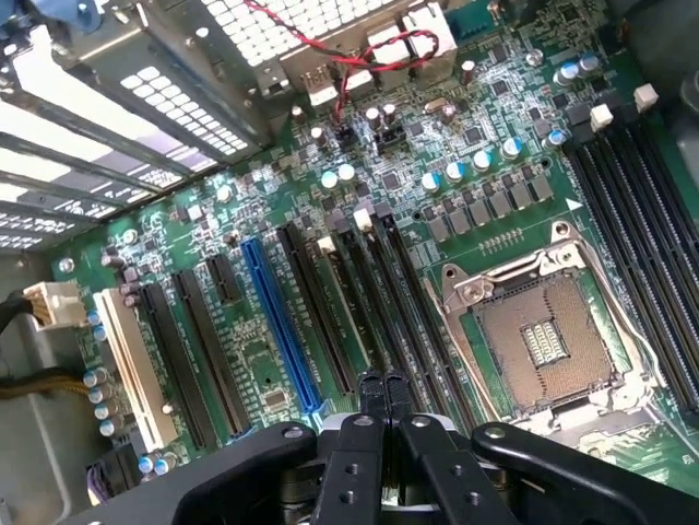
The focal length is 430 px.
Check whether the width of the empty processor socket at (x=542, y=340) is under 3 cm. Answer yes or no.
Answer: no
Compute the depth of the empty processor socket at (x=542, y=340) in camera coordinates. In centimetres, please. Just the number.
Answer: 20.4
